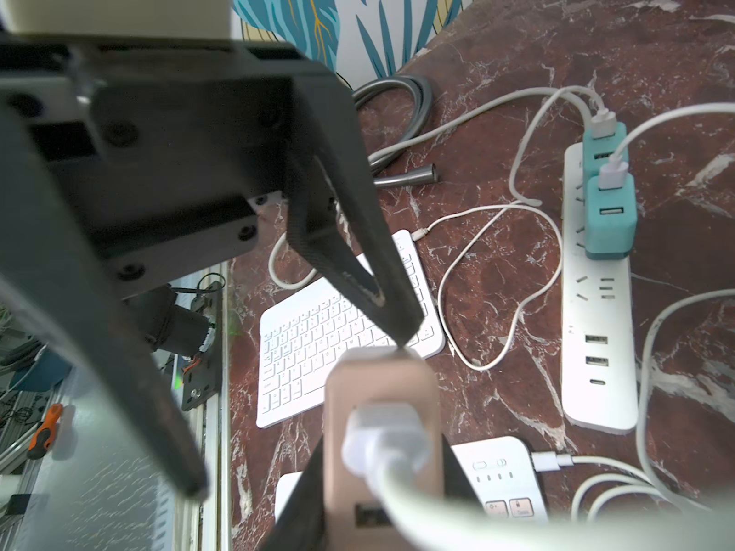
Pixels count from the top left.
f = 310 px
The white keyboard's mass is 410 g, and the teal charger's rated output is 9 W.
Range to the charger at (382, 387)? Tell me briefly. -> 7 centimetres or so.
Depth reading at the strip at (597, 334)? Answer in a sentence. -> It's about 21 centimetres away.
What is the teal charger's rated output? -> 9 W
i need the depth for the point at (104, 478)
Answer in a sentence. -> It's roughly 50 centimetres from the lens.
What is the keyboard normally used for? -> Typing on a computer or device
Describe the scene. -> A dark gripper reaches over a reddish-brown marbled surface, with a pinkish charger and its white cable close to the camera. A white keyboard, white power strips, teal chargers and several cables lie on the surface. At the lower left, beyond the edge, there is an orange-handled tool among other equipment.
